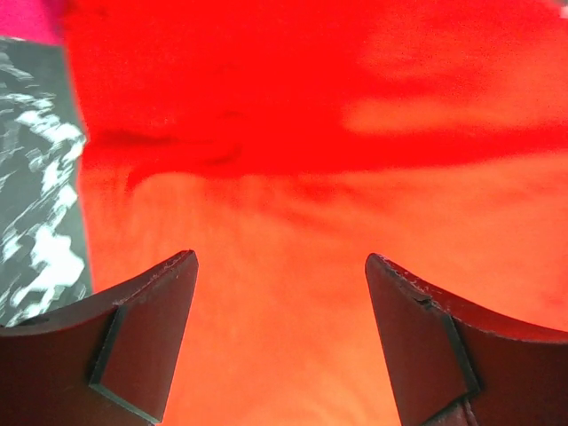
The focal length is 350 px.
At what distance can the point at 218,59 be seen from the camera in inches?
6.68

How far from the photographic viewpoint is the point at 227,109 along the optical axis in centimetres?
18.1

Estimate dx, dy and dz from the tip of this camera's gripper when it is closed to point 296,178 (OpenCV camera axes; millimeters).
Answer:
(9, -41, 53)

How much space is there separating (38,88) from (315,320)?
217 millimetres

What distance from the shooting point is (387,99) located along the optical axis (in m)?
0.187

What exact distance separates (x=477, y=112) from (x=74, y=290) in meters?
0.268

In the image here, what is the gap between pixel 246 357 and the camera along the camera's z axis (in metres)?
0.264

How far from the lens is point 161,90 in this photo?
0.172 metres

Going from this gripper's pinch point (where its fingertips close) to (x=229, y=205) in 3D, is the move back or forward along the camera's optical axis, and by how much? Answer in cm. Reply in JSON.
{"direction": "forward", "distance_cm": 5.5}

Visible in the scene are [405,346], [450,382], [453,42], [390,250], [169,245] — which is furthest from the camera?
[390,250]

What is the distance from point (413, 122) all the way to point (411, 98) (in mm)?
13

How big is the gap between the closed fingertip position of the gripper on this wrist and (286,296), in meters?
0.099

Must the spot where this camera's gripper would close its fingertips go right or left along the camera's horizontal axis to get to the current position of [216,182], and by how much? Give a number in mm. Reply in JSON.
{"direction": "left", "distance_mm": 38}

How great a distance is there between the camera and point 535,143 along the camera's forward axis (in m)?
0.211

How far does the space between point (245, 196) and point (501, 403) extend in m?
0.161

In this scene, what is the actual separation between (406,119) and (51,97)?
18.4cm

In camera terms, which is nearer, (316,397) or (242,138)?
(242,138)

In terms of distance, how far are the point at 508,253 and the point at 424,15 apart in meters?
0.177

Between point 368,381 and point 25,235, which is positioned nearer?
point 25,235

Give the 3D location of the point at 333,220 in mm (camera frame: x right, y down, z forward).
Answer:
(30, 3, 218)

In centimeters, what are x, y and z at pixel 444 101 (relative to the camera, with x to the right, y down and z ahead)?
(8.9, -6.4, 19.2)

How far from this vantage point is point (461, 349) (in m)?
0.071

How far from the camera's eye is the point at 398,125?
0.638 ft

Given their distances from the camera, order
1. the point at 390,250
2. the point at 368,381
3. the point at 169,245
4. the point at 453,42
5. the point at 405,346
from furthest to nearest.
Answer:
the point at 368,381 > the point at 390,250 > the point at 169,245 > the point at 453,42 > the point at 405,346

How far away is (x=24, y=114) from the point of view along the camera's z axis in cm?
16.9

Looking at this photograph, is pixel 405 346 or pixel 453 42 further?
pixel 453 42

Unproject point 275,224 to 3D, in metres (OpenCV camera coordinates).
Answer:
(-0.006, 0.005, 0.214)
